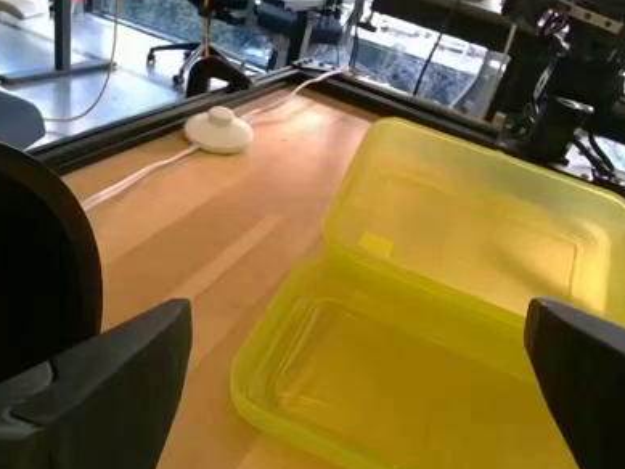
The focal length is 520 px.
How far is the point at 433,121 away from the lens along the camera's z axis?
0.751 meters

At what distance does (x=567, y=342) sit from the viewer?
0.092 metres

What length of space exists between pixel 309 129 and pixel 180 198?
0.262 meters

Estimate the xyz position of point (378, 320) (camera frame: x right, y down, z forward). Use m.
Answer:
(0.045, 0.059, 0.360)

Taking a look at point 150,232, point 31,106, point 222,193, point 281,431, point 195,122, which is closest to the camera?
point 281,431

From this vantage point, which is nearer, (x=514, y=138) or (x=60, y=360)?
(x=60, y=360)

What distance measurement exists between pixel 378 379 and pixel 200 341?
107mm

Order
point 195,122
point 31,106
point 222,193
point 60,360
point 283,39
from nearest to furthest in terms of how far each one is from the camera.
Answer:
point 60,360 → point 222,193 → point 195,122 → point 31,106 → point 283,39

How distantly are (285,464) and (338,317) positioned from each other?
121 mm

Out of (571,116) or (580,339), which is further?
(571,116)

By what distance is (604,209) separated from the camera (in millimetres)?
401

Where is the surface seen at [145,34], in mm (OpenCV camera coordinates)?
(-1251, -1493, 3817)

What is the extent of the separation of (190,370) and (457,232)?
25.3cm

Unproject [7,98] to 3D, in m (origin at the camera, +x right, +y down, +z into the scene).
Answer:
(-0.837, -0.372, 1.384)

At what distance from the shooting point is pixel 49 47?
11.172ft

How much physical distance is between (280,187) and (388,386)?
0.773 feet

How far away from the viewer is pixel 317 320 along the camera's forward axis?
34.1 cm

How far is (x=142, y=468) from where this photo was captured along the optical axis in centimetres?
8.5

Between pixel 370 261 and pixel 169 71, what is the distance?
3523 millimetres

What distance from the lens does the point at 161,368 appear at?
0.298 feet

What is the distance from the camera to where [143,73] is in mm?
3431

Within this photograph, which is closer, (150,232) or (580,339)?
(580,339)

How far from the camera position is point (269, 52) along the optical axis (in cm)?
327.3
